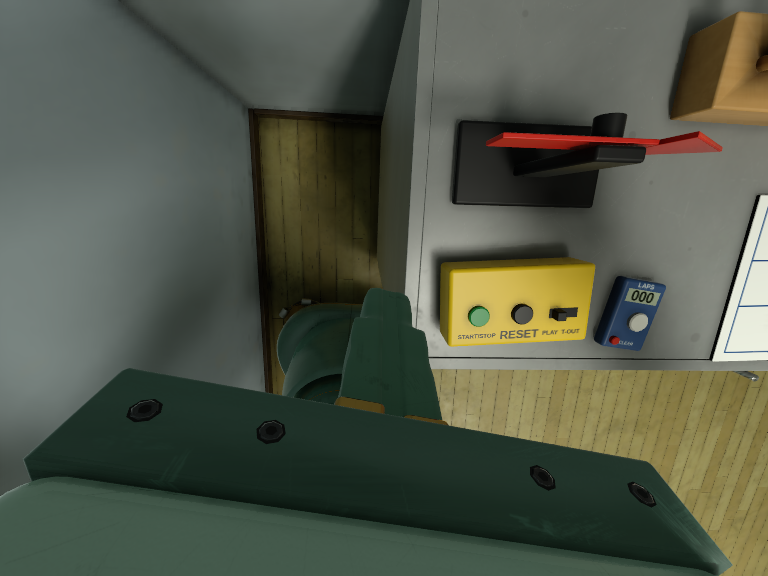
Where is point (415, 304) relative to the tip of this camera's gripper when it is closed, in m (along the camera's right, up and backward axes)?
(0.041, -0.012, -0.262)

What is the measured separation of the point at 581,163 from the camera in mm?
252

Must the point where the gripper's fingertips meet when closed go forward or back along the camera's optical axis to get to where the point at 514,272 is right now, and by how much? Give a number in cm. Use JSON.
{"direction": "forward", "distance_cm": 20.6}

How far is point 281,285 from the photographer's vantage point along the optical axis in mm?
1227

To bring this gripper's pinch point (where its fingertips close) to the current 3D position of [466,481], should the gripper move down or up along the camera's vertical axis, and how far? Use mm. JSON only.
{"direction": "down", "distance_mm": 24}

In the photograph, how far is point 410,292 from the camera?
0.409 m

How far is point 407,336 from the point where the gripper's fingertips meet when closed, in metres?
0.039

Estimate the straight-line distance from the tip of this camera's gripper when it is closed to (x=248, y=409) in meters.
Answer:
0.099

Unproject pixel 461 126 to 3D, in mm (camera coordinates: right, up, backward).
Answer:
(85, 177, -351)

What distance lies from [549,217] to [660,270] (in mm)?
175

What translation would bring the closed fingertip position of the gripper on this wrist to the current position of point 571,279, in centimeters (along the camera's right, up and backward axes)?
(21.4, 1.9, -21.3)

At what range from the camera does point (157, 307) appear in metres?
0.591

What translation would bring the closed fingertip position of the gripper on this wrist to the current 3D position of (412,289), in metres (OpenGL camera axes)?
(0.036, 0.008, -0.256)

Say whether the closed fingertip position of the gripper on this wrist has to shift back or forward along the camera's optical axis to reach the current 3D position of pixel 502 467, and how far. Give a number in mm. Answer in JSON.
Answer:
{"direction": "back", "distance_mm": 93}

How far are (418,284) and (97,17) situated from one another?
58.0 centimetres

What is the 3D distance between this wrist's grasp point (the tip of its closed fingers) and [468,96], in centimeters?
31.6

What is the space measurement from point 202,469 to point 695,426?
2.207m

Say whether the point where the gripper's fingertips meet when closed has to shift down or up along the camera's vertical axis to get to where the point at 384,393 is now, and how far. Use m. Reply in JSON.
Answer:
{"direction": "down", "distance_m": 0.019}

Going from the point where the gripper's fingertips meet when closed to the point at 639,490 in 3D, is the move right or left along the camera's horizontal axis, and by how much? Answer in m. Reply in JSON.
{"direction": "right", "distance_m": 0.049}

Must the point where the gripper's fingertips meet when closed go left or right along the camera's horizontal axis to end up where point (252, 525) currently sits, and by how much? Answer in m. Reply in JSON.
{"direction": "left", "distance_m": 0.017}
